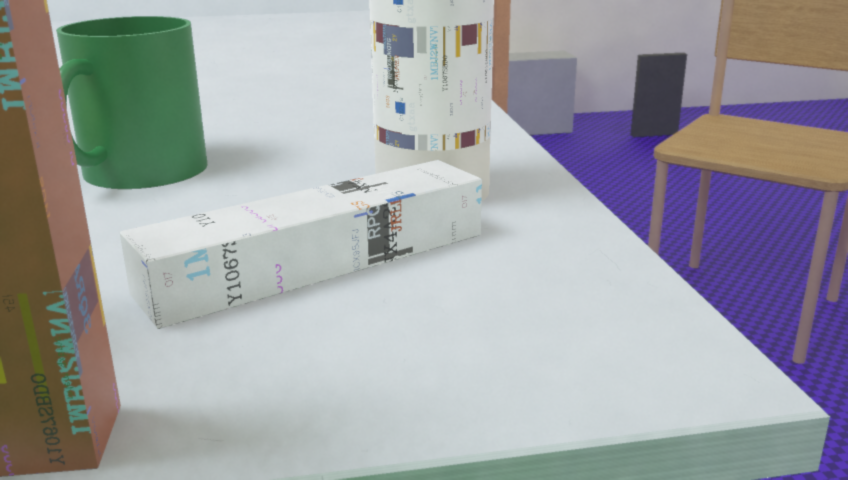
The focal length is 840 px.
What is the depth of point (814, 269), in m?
1.886
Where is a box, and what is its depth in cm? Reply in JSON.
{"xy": [296, 239], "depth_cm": 41.8}
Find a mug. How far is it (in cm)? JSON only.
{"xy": [133, 100], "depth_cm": 54.7}
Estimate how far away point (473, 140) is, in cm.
51.8
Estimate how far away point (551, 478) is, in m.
0.314
